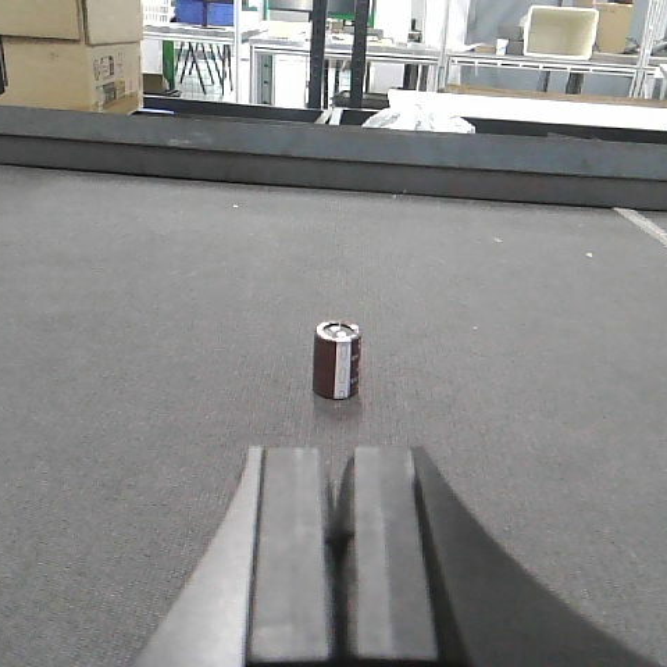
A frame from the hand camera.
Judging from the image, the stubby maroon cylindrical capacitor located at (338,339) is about 4.9 cm long.
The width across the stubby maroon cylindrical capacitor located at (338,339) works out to 2.8 cm.
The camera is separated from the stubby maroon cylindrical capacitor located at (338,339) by 41.9 cm.
